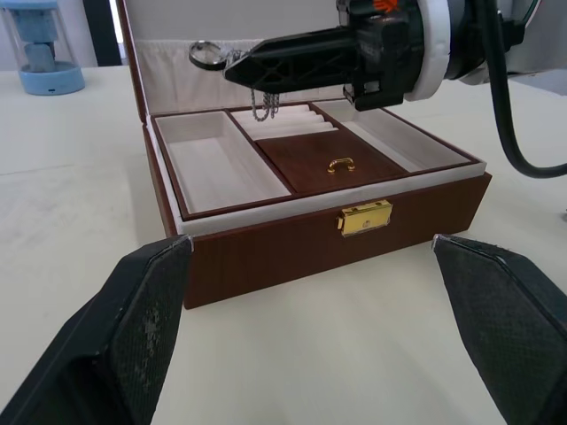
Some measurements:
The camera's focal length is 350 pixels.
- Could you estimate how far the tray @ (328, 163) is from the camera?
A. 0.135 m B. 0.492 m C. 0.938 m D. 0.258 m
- D
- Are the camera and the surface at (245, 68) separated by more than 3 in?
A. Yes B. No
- A
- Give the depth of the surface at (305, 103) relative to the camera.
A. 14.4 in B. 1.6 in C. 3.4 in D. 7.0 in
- A
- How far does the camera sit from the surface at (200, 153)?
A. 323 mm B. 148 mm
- A
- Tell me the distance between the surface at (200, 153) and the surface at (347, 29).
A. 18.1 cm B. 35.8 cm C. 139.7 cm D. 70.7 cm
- A
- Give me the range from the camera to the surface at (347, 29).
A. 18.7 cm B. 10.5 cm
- A
